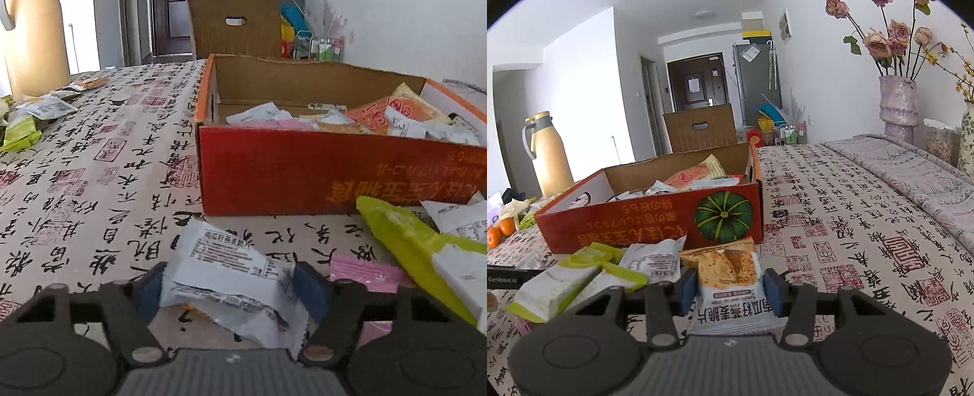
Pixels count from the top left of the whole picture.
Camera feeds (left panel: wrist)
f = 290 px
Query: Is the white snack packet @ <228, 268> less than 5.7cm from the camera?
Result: no
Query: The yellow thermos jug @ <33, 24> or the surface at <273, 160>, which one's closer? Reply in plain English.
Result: Checking the surface at <273, 160> against the yellow thermos jug @ <33, 24>, the one with less depth is the surface at <273, 160>.
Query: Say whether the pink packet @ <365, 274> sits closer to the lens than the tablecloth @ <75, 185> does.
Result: yes
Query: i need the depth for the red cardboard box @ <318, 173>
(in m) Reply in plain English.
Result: The red cardboard box @ <318, 173> is at a depth of 0.186m.
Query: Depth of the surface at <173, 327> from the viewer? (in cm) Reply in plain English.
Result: Measured from the camera, the surface at <173, 327> is 13.9cm away.
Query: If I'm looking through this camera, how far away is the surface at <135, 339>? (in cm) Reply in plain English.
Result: Seen from the camera, the surface at <135, 339> lies at a depth of 6.4cm.
